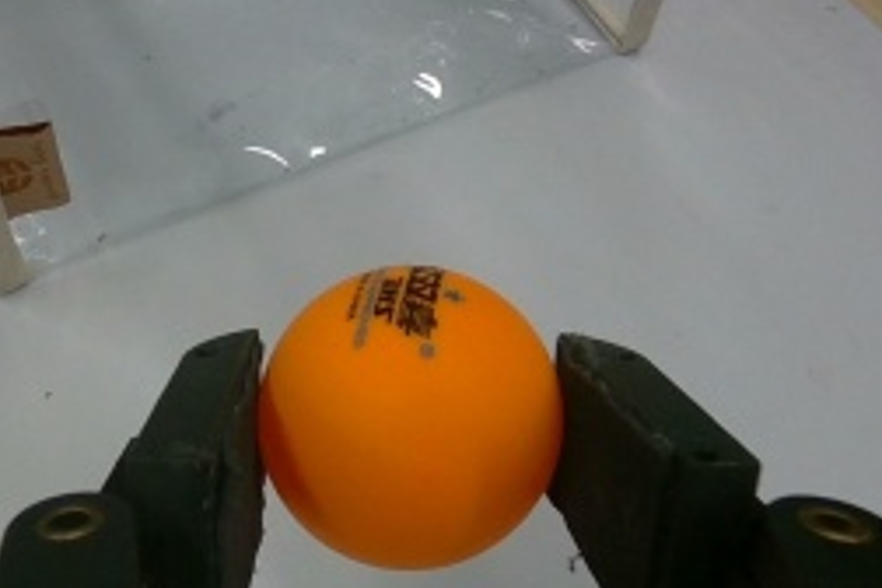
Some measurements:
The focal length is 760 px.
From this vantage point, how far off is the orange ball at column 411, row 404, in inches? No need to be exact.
3 in
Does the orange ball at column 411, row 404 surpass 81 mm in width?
nope
